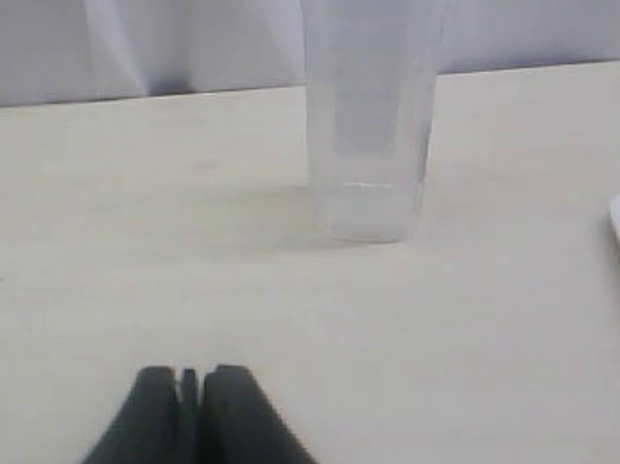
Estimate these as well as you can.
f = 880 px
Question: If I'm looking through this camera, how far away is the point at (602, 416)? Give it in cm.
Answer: It's 38.4 cm away.

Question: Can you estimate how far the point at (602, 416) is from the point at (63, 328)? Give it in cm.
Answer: My estimate is 24.8 cm.

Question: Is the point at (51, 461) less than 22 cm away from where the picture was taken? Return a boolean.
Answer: false

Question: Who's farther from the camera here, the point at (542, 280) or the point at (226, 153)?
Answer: The point at (226, 153), by depth.

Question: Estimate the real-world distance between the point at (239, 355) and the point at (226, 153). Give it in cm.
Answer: I get 20.9 cm.

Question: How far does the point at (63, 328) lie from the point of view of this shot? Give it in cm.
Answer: Estimated at 43.0 cm.

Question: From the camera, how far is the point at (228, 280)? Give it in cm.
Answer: Somewhere near 46.4 cm.

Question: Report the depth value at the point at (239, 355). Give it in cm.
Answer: The camera is 41.3 cm from the point at (239, 355).

